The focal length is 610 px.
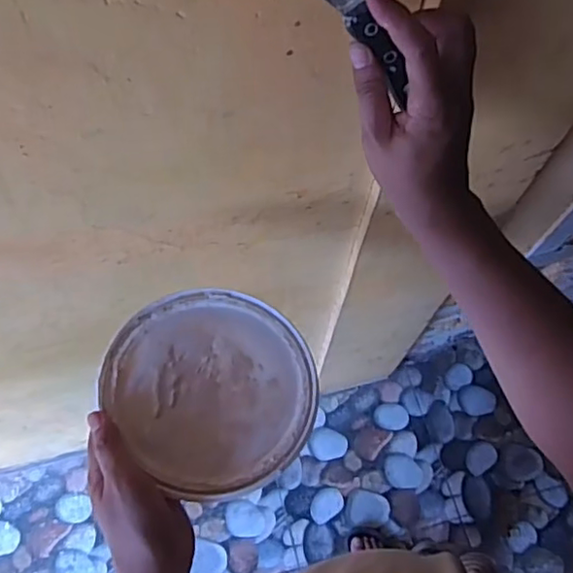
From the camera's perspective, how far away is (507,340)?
44.8cm

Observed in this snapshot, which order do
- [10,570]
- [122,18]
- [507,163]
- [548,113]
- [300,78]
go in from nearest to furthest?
[122,18] < [300,78] < [548,113] < [507,163] < [10,570]

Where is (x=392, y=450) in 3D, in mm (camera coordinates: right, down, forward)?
(266, 409, 1526)

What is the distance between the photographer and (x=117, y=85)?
433 mm

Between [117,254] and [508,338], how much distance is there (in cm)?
41.2

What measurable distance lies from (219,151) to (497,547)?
1.32 meters

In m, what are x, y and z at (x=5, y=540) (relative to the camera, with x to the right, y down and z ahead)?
(-0.673, 0.608, 1.461)

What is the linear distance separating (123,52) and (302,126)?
179 mm

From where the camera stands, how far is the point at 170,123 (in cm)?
47.9

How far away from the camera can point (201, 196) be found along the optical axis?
0.59m

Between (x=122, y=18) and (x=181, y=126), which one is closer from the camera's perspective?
(x=122, y=18)

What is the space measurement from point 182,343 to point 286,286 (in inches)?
13.83

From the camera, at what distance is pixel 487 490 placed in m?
1.49

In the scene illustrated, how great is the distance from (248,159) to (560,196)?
0.53m

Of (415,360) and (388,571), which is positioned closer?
(388,571)

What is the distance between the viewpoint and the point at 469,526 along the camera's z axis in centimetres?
145.9

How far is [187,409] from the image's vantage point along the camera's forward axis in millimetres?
501

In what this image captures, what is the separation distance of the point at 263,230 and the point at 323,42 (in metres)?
0.27

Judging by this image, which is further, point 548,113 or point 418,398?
point 418,398

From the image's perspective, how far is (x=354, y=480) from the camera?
149.4 cm

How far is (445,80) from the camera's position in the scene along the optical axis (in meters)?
0.38

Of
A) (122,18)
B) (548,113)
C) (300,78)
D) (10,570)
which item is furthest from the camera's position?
(10,570)

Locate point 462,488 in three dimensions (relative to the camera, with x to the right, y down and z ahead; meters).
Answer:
(0.431, 0.495, 1.490)
